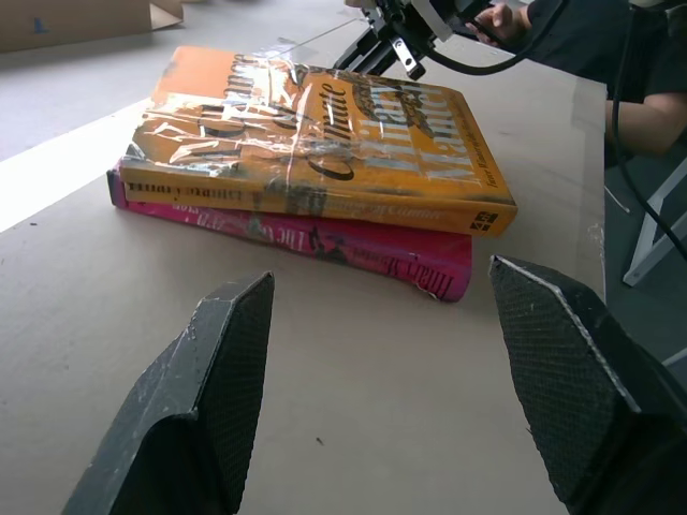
Q1. camera to the spot at pixel (354, 65) distance pls
A. 18.9 cm
B. 10.3 cm
C. 34.6 cm
D. 63.3 cm
A1. C

Q2. camera to the spot at pixel (380, 439) distance pls
A. 17.4 cm
B. 34.1 cm
C. 4.5 cm
D. 8.8 cm
A2. A

Q3. camera to the spot at pixel (256, 398) distance pls
A. 3.9 cm
B. 1.8 cm
C. 17.9 cm
D. 8.3 cm
A3. D

Q4. camera to the spot at pixel (281, 130) distance pls
A. 33.4 cm
B. 15.9 cm
C. 23.1 cm
D. 48.5 cm
A4. C

Q5. camera to the spot at pixel (6, 358) distance pls
A. 52.7 cm
B. 35.5 cm
C. 23.9 cm
D. 16.1 cm
A5. D

